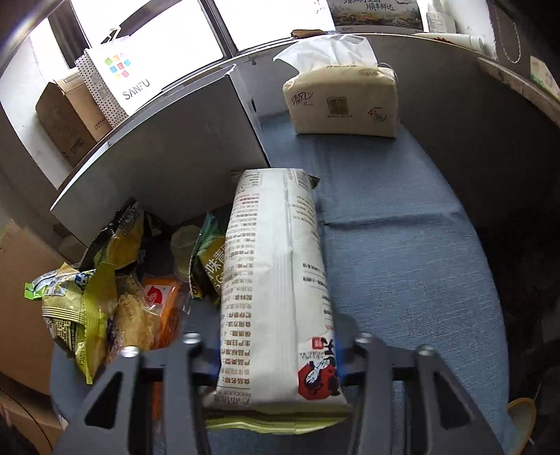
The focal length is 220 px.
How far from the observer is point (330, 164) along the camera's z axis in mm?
210

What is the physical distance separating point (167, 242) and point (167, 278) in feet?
0.19

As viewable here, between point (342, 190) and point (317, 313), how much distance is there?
0.13m

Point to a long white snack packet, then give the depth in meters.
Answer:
[277, 280], 0.092 meters

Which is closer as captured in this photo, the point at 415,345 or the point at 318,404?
the point at 318,404

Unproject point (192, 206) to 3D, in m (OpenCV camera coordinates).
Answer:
(-0.089, -0.038, 0.216)

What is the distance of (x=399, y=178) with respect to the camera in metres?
0.17

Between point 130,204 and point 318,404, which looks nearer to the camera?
point 318,404

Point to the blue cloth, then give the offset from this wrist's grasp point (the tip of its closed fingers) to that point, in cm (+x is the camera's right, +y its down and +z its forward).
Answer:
(403, 245), offset (9.0, -3.4, 0.6)

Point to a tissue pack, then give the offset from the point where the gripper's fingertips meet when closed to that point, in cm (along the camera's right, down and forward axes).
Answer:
(345, 102), offset (7.7, -19.6, 6.9)

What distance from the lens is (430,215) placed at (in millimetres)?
140

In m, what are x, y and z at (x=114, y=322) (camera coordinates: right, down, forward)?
(-0.136, 0.068, 0.133)

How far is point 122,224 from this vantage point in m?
0.16

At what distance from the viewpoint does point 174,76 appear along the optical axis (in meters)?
0.71

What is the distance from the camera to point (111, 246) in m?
0.15

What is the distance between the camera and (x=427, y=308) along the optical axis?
106 mm

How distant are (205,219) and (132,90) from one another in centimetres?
90.7

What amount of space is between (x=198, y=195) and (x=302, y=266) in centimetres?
15.3

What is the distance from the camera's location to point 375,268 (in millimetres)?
134

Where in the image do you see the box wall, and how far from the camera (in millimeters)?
(168, 168), 175 millimeters

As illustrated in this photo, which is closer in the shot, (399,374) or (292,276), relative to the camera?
(399,374)
